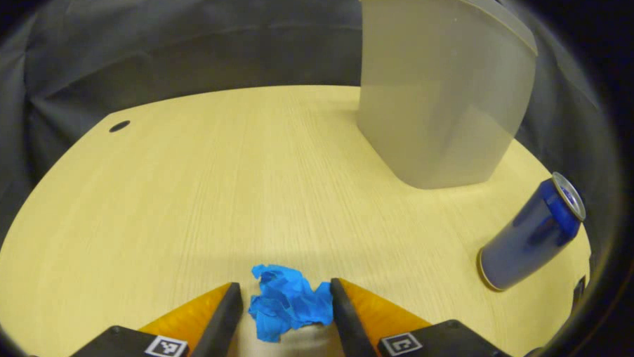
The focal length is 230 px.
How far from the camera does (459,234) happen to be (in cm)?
19.5

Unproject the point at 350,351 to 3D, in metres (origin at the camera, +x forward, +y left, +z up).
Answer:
(0.073, -0.020, -0.087)

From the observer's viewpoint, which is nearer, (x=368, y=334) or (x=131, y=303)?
(x=368, y=334)

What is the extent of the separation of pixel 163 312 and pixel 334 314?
0.123 meters

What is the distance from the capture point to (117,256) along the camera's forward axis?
0.441 feet

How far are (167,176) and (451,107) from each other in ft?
1.060

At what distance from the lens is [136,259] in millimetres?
138

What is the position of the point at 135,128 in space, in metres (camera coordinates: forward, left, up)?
(0.361, 0.388, 0.134)

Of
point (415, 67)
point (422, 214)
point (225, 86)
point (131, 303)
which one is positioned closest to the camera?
point (131, 303)

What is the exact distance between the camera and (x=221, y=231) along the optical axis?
178mm

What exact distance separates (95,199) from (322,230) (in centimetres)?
29.8

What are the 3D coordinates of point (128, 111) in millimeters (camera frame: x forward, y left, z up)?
(470, 550, 248)

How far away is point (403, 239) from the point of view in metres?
0.188

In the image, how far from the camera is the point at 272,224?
0.628ft

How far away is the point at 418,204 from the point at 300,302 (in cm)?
17.3

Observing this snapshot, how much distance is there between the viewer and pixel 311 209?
21.1 centimetres

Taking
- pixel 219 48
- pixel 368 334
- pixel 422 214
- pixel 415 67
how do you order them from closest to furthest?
1. pixel 368 334
2. pixel 415 67
3. pixel 422 214
4. pixel 219 48

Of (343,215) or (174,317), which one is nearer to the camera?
(174,317)

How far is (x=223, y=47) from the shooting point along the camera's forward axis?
0.461m

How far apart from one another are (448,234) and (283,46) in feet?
1.903

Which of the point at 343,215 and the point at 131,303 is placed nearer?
the point at 131,303

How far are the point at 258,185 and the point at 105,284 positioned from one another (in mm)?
197

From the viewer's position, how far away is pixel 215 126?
35.0 centimetres
